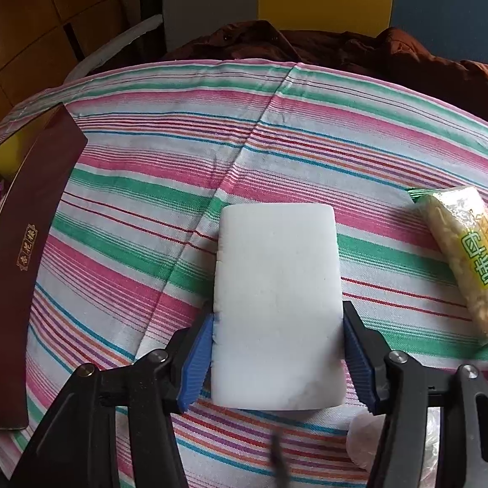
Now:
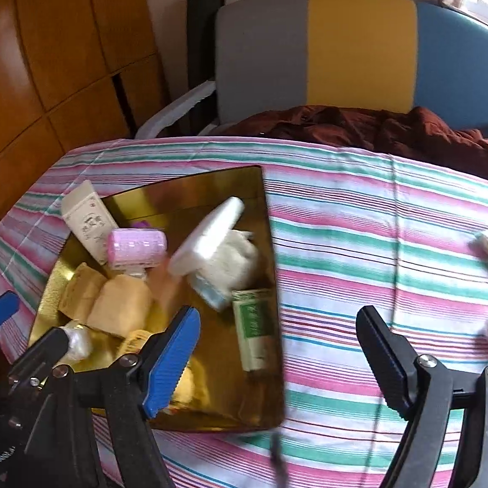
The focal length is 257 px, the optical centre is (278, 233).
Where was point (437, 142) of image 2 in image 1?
[402, 61]
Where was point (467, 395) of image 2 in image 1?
on the gripper
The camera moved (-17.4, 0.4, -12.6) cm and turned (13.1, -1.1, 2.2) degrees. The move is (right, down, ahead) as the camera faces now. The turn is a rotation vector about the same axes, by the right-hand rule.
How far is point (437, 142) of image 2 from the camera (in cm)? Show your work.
Match in image 1: (402, 61)
Lens distortion: too large to triangulate
Depth ≈ 49.0 cm
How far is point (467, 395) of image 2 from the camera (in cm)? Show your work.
Match in image 1: it moves with the camera, so can't triangulate
Depth ≈ 5.2 cm
